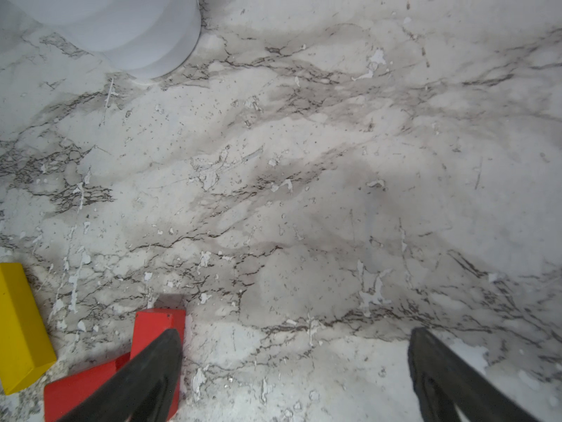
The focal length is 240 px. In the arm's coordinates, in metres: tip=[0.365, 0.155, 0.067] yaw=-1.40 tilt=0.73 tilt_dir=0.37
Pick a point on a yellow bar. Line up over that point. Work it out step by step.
Yellow bar: at (23, 350)
Where the gripper would land: (306, 317)
Offset right in the picture: about -0.205 m
Offset up in the picture: about -0.027 m
Picture right, in the arm's axes = (cos(yaw), sin(yaw)) = (cos(-1.40), sin(-1.40)) = (0.170, -0.985)
Picture up, in the arm's axes = (-sin(yaw), cos(yaw)) = (0.985, 0.170)
Move = offset right * picture right + offset up * picture up = -0.205 * (0.170, -0.985) + (-0.027) * (0.985, 0.170) = (-0.061, 0.197) m
Goal = tip + move = (0.365, 0.155) + (-0.061, 0.197) = (0.304, 0.352) m
Length of the move = sqrt((-0.061)^2 + 0.197^2) = 0.206 m
Lined up before moving (within 0.02 m)? 0.206 >= 0.02, so no
